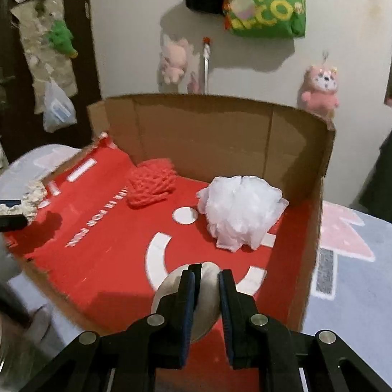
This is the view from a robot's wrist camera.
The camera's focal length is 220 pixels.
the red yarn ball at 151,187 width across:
7.2 cm
